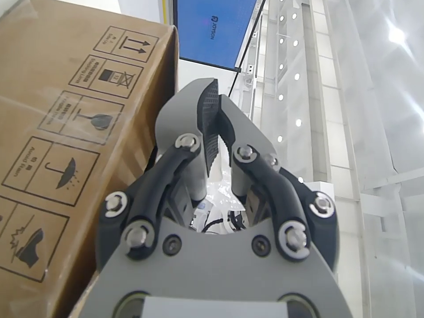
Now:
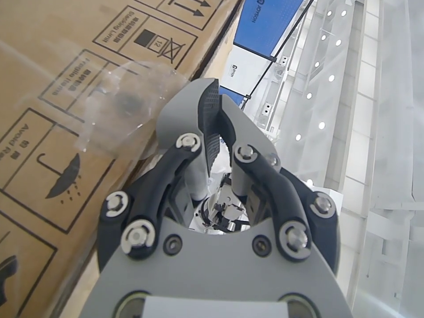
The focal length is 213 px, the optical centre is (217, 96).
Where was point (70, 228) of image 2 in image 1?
[76, 203]
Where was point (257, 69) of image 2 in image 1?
[226, 82]
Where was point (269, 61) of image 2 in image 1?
[235, 72]
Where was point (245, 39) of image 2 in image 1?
[208, 56]
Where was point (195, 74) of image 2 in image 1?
[146, 93]
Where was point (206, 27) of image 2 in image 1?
[148, 60]
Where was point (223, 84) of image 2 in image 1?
hidden
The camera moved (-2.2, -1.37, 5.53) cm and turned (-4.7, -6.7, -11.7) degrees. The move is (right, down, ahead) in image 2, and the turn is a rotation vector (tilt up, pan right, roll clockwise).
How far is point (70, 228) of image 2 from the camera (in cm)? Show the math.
Match in image 1: (76, 203)
Lens distortion: too large to triangulate
Depth ~ 7.7 cm
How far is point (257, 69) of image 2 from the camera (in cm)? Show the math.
Match in image 1: (226, 82)
Lens distortion: small
Corrected for the turn = (226, 82) rotated by (4.7, 6.7, 11.7) degrees = (256, 69)
Parallax in x = 256 - 257 = -1 px, too small to triangulate
Depth ~ 344.7 cm
